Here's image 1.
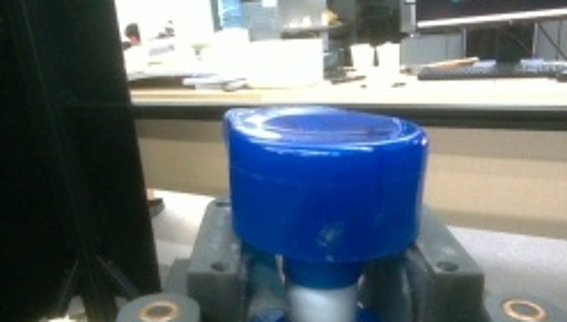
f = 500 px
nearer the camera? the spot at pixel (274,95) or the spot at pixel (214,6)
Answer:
spot at pixel (274,95)
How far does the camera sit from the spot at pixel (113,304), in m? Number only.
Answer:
1.5
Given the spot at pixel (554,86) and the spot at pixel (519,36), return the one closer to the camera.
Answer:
spot at pixel (554,86)
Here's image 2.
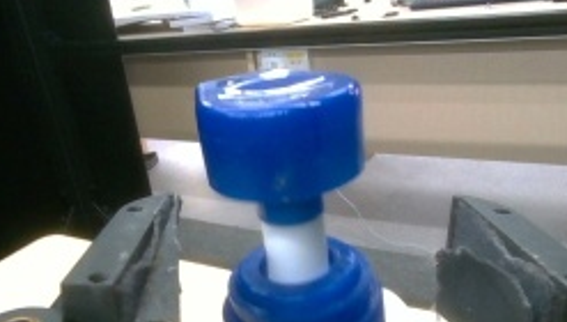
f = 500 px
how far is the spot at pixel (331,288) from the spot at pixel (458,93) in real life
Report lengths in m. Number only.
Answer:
1.4
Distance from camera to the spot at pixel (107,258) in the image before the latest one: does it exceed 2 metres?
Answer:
no
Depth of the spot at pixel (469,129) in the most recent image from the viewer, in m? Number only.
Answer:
1.5
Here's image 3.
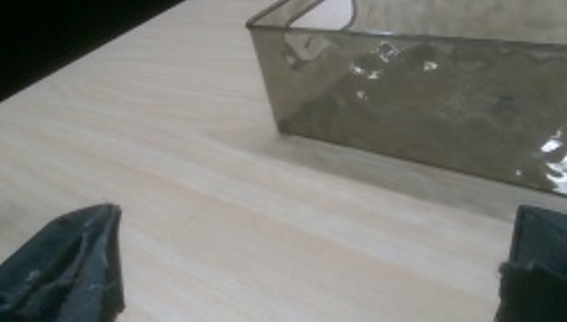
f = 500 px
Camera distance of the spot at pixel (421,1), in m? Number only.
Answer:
0.4
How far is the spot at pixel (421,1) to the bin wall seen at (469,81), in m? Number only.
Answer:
0.2
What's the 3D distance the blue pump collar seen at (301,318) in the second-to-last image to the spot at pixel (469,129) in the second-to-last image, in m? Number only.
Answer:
1.5
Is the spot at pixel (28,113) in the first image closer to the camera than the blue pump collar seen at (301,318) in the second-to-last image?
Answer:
no
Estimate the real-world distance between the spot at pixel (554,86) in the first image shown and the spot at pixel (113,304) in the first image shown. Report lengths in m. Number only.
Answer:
1.4
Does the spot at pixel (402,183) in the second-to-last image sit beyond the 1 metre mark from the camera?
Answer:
yes
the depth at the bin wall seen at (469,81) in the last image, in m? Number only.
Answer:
0.2
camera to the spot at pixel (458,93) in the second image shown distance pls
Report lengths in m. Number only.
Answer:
1.4
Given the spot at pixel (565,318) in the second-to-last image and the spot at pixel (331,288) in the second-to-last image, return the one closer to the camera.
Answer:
spot at pixel (565,318) in the second-to-last image
